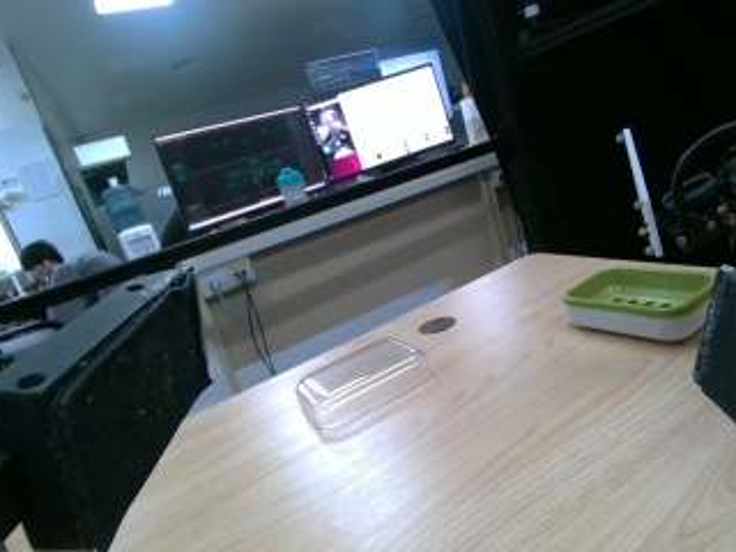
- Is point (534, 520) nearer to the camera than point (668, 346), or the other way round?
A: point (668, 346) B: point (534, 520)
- B
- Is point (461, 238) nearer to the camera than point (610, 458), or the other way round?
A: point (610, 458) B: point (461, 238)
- A
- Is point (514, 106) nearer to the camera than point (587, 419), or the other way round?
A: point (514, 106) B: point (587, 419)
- B
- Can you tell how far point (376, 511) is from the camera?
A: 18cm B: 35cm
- B
